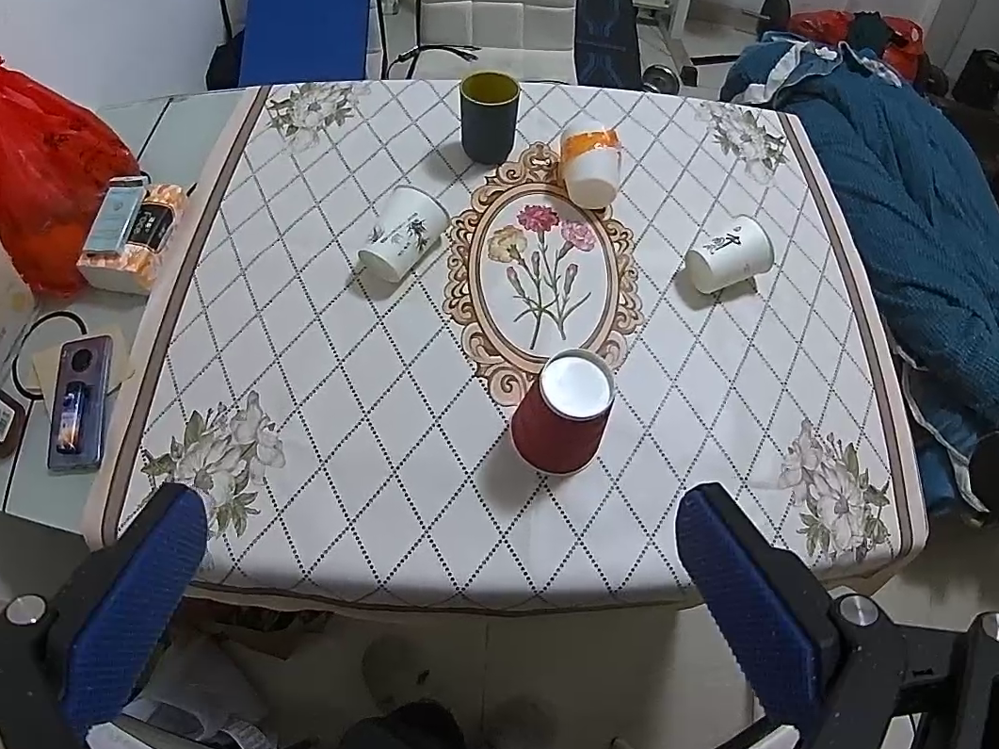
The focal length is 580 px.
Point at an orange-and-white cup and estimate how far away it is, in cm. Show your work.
Location: (588, 147)
Edges: (560, 161), (621, 165)
Apparent size = sqrt((621 - 560)^2 + (165 - 161)^2) = 61 px
True size: about 7.2 cm
Depth = focal length * true size / apparent size = 580 * 7.2 / 61 = 68.5 cm
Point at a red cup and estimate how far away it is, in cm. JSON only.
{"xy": [562, 415], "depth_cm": 43.6}
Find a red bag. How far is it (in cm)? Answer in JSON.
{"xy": [34, 160], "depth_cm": 56.5}
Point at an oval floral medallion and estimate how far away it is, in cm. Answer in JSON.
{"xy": [540, 270], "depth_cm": 63.9}
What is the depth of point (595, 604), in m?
0.465
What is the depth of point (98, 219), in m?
0.616
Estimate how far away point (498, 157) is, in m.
0.721
